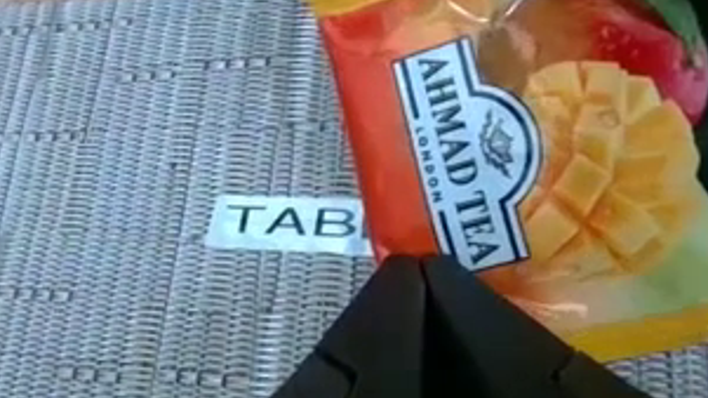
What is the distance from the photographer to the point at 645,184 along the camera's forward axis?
0.106 meters

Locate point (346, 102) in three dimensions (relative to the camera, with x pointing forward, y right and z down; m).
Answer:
(0.121, -0.001, -0.016)

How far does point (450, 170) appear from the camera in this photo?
11.4cm

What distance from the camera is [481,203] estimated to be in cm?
11.2

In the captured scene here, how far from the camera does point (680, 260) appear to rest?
10.4 cm

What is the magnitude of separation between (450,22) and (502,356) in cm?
6.0

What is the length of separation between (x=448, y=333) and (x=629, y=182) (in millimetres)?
40

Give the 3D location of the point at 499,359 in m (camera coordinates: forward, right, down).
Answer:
(0.074, 0.014, 0.015)

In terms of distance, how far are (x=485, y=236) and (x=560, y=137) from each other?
0.059 feet

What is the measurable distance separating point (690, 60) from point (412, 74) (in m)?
0.040

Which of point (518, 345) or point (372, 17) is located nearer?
point (518, 345)

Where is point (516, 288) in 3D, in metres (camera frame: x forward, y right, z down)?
(0.110, 0.023, 0.013)

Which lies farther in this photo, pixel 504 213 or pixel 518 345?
pixel 504 213

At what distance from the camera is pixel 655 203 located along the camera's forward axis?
0.106 metres

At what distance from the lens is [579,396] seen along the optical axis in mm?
66

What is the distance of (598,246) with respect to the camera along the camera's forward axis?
4.23 inches

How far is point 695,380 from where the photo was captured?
4.66 inches

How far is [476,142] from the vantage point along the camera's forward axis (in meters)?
0.113
